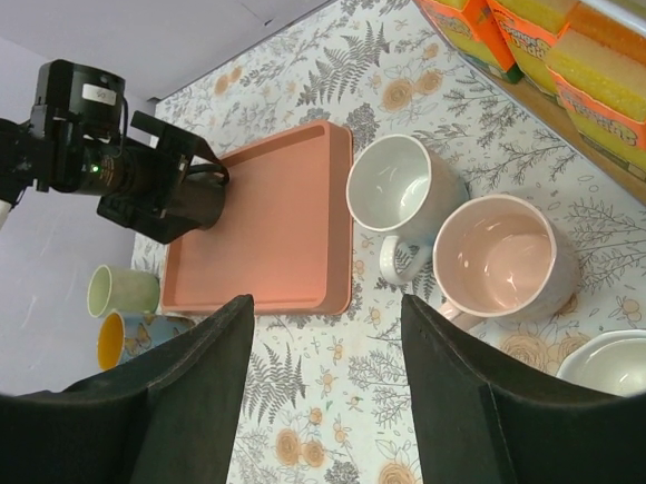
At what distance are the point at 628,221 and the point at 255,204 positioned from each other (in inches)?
17.03

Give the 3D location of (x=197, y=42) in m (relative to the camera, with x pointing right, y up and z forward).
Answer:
(-0.218, 0.347, 0.765)

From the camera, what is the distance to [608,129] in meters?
0.273

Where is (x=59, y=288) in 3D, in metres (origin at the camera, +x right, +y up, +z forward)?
(-0.484, -0.086, 0.803)

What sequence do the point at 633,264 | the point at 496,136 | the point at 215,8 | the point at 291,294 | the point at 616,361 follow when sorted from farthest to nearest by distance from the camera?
1. the point at 215,8
2. the point at 291,294
3. the point at 496,136
4. the point at 633,264
5. the point at 616,361

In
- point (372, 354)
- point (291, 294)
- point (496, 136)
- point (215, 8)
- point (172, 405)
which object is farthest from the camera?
point (215, 8)

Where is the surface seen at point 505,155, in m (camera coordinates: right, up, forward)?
(0.169, 0.081, 0.403)

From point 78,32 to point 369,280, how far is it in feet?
2.263

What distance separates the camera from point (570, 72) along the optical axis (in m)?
0.249

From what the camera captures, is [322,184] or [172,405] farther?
[322,184]

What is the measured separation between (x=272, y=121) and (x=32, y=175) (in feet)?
1.115

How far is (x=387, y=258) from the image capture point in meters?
0.371

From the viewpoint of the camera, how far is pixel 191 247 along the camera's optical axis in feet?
2.285

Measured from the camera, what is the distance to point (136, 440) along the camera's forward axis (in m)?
0.062

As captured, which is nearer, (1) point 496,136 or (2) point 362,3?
(1) point 496,136

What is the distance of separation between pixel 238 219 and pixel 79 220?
0.408 meters

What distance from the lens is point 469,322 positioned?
1.115 feet

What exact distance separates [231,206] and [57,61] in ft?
0.955

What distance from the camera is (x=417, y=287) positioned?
1.432 ft

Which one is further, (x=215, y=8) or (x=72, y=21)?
(x=72, y=21)

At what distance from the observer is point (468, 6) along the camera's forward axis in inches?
12.28

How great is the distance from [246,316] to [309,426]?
0.398 m

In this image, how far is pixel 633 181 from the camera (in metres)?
0.321
